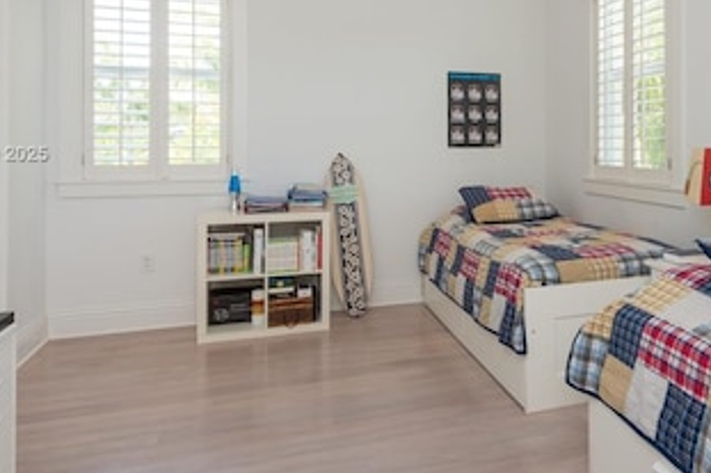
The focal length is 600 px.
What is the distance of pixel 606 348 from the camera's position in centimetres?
194

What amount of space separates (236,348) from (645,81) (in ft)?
9.63

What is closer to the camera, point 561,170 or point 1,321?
point 1,321

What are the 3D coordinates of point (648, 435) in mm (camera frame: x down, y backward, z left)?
(578, -1687, -857)

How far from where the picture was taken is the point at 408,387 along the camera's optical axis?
308 cm

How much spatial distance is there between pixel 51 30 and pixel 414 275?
284 centimetres

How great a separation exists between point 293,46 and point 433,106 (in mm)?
1093

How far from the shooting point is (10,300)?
369 cm

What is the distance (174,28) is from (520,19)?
251 cm

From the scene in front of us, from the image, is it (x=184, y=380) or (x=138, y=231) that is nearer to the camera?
(x=184, y=380)

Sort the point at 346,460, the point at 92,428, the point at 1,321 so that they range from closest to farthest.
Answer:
the point at 1,321 < the point at 346,460 < the point at 92,428

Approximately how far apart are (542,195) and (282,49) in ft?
7.56

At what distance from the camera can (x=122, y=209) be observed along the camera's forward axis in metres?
4.24

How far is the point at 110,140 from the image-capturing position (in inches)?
164

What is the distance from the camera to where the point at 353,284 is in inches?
172

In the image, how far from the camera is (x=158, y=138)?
4218mm

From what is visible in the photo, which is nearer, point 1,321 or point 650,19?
point 1,321

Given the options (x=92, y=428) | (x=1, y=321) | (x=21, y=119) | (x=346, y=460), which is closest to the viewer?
(x=1, y=321)

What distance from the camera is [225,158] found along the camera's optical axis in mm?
4300

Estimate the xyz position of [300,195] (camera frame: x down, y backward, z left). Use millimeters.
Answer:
(-299, -4159, 321)

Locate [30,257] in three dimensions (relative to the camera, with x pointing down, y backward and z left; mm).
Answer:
(70, -3993, 1789)

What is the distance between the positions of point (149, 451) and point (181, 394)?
0.55 metres

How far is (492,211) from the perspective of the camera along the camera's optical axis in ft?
13.3
